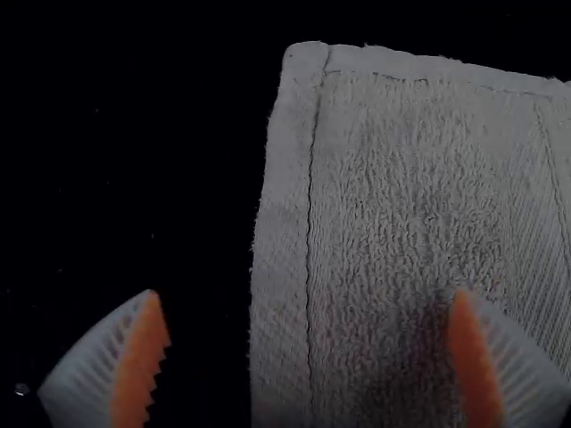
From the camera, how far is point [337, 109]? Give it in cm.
13.5 centimetres

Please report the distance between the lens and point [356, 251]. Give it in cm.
12.1 centimetres

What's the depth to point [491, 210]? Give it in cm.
12.6 centimetres

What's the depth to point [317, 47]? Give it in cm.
14.0 centimetres

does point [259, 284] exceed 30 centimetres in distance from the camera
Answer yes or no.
no

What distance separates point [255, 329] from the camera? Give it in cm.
11.4 centimetres

